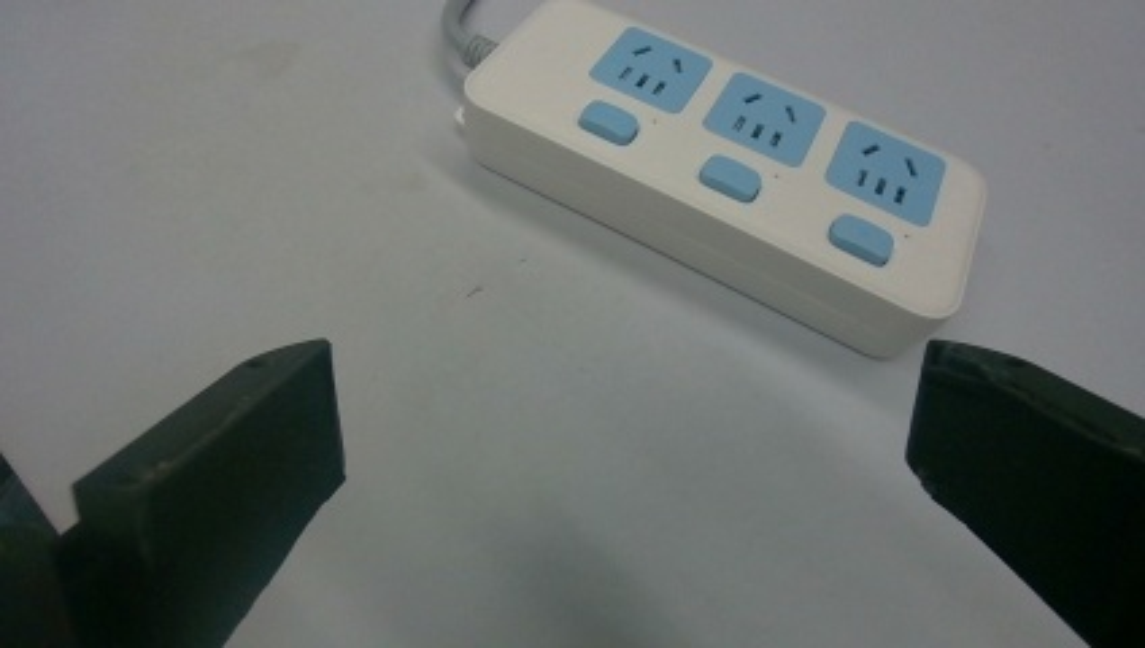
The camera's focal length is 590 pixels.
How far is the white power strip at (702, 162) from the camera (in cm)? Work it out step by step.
Physical size: about 16.4 cm
Endpoints: (483, 63), (965, 280)
Size in the image = sqrt((965 - 483)^2 + (280 - 63)^2) = 529 px
Depth = focal length * physical size / size in the image = 590 * 16.4 / 529 = 18.3 cm
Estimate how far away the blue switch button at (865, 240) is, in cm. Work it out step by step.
Physical size: about 1.8 cm
Endpoints: (832, 224), (890, 253)
Size in the image = sqrt((890 - 832)^2 + (253 - 224)^2) = 65 px
Depth = focal length * physical size / size in the image = 590 * 1.8 / 65 = 16.3 cm
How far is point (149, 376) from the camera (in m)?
0.164
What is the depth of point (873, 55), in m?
0.263
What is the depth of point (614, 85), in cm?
19.5
